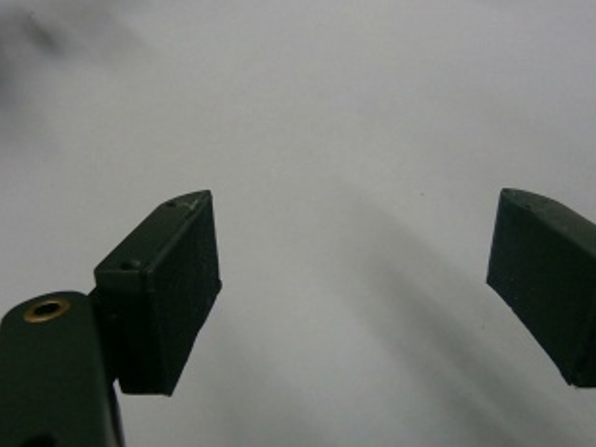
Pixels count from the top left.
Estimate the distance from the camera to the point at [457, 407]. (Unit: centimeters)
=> 12.8
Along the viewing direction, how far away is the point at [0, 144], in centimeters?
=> 28.9
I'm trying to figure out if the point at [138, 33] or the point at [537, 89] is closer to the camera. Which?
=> point at [537, 89]
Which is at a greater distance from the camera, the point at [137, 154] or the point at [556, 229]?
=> point at [137, 154]
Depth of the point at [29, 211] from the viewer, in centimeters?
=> 24.3
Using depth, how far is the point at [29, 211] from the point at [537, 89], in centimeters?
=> 27.1
